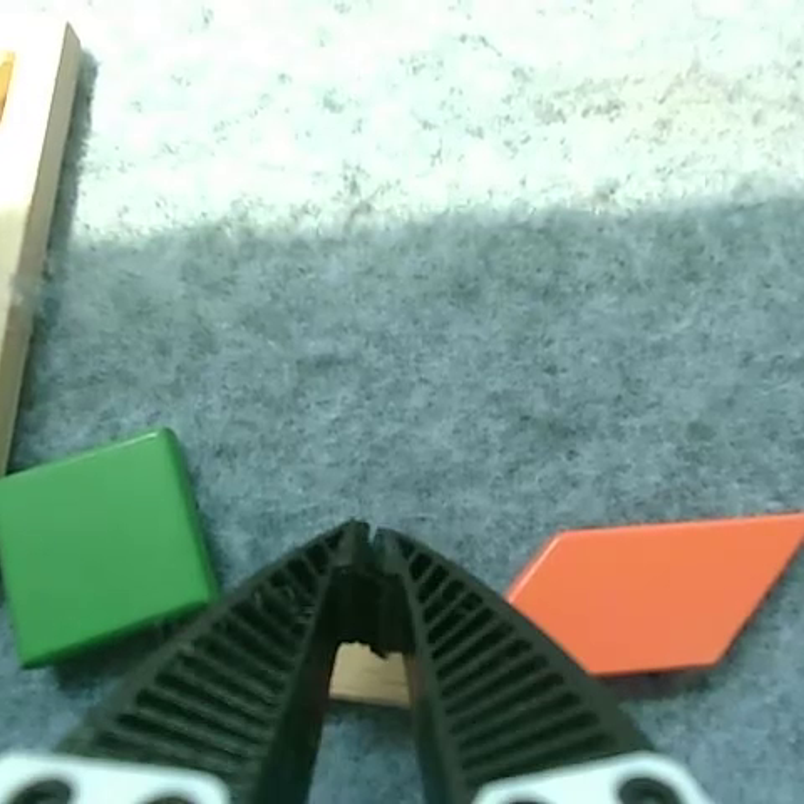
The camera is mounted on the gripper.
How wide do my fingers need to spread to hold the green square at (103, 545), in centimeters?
3.6 centimeters
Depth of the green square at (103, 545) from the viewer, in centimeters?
13.6 centimeters
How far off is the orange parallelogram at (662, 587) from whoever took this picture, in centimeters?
13.4 centimeters
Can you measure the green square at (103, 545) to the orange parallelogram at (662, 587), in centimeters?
10.0 centimeters
